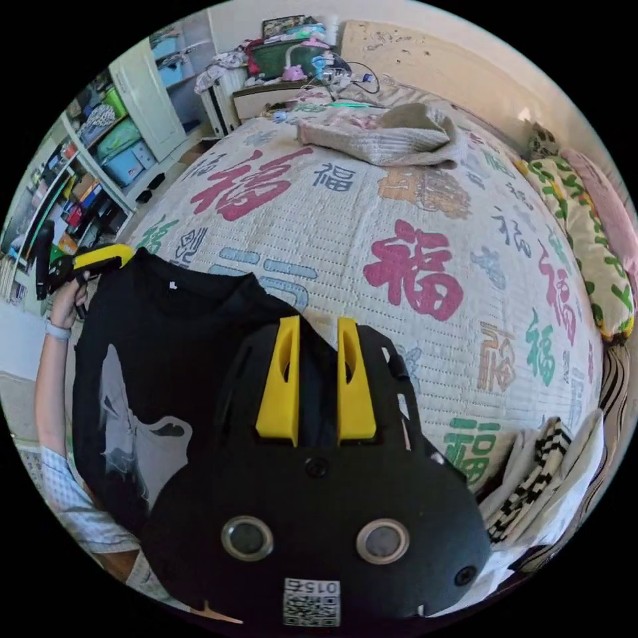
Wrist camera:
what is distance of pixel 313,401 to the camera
16.4 centimeters.
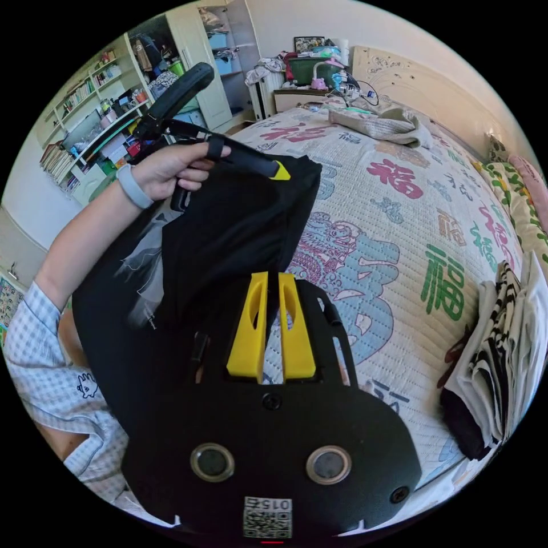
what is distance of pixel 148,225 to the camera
28.1 centimeters.
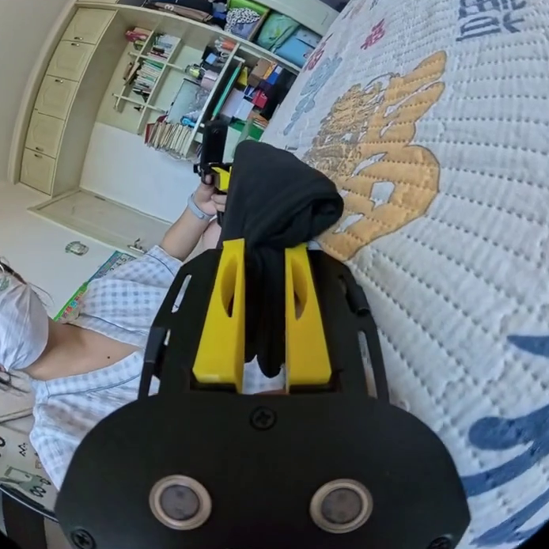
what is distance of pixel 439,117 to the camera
8.1 centimeters.
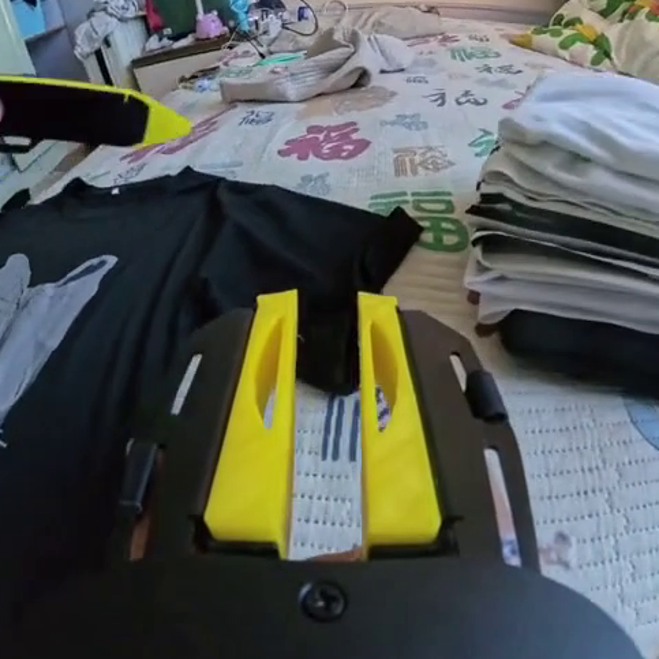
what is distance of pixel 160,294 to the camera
31.3 centimeters.
